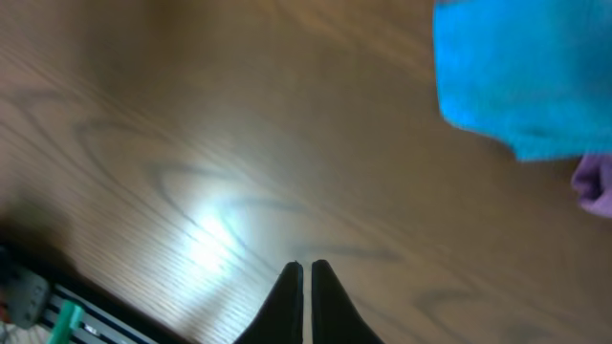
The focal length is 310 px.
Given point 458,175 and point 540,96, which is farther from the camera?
point 458,175

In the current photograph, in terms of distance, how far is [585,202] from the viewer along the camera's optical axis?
0.276 meters

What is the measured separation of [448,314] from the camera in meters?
0.316

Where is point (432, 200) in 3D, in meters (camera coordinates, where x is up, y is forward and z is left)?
(-0.030, 0.316, -0.132)

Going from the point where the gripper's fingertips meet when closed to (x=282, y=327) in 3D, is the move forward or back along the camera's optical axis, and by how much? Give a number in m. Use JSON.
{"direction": "back", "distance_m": 0.036}

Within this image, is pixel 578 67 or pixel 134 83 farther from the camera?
pixel 134 83

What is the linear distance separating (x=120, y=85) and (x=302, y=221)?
269mm

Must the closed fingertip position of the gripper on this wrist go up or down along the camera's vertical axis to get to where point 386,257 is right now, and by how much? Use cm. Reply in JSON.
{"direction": "down", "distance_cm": 5.6}

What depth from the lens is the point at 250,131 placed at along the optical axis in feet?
1.126

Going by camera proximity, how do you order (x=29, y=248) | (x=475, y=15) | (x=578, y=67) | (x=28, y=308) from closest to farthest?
(x=578, y=67)
(x=475, y=15)
(x=28, y=308)
(x=29, y=248)

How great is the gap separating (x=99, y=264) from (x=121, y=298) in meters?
0.050

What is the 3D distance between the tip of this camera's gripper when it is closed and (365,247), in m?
0.247

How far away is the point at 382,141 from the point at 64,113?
0.382 m

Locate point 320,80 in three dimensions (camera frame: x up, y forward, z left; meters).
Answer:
(0.096, 0.330, -0.019)

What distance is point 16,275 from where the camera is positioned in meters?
0.356

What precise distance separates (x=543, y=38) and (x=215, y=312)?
42.9cm

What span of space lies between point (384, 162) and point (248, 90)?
0.168 meters

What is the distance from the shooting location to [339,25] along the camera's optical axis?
32.5cm

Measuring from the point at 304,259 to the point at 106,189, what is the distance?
9.95 inches

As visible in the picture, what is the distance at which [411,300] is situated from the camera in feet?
1.055

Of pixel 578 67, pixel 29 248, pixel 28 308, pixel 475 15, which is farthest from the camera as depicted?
pixel 29 248

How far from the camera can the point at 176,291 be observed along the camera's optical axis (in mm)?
362

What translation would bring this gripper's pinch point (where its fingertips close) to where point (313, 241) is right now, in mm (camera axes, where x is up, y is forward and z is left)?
(-42, 241, -11)

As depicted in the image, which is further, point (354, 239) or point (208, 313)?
point (208, 313)

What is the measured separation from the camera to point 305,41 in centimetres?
33.1

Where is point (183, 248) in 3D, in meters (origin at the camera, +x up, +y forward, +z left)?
(-0.091, 0.359, 0.139)

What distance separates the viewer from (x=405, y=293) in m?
0.322
